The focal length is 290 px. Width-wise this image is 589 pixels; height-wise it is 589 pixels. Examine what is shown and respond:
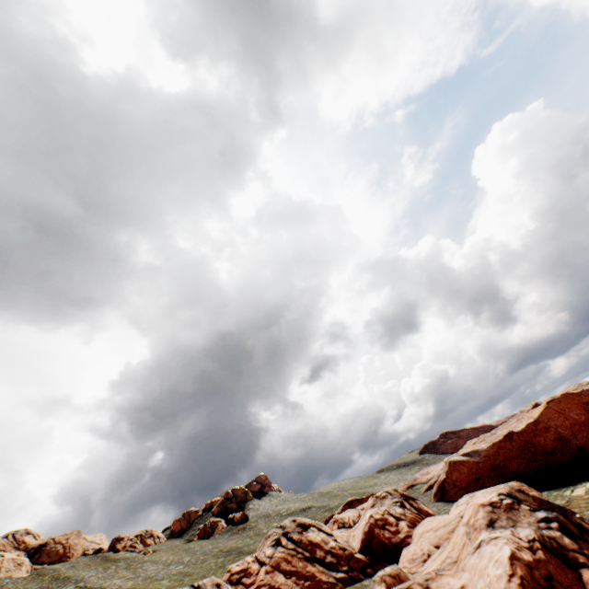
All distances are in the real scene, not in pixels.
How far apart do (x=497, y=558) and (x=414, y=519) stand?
84.9 feet

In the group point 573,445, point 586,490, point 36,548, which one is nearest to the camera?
point 586,490

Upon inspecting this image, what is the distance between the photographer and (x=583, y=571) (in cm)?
1708

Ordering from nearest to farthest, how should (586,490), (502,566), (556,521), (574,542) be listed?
(502,566), (574,542), (556,521), (586,490)

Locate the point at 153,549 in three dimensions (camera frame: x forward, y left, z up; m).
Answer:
(64.19, 30.79, -55.66)

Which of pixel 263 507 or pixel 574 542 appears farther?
pixel 263 507

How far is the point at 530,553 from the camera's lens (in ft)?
59.7

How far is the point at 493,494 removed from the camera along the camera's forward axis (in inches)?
993

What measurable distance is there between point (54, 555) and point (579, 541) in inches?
3487

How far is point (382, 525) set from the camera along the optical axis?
37688mm

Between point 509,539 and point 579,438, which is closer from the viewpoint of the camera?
point 509,539

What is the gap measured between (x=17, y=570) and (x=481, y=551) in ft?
269

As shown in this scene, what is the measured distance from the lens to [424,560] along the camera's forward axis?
30391 mm

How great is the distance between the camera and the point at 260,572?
107 ft

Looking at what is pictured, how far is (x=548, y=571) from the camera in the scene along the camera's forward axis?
55.8ft

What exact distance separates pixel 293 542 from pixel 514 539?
26220mm

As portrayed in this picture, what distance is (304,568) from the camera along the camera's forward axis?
108ft

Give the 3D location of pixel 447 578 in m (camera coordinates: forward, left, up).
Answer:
(22.12, -11.51, -21.33)

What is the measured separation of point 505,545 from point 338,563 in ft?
75.6

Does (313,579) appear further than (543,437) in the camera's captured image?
No

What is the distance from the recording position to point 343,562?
33.7m

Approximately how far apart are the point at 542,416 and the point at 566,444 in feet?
16.0

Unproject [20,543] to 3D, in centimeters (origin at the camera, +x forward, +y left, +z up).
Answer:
(7394, 6874, -6250)
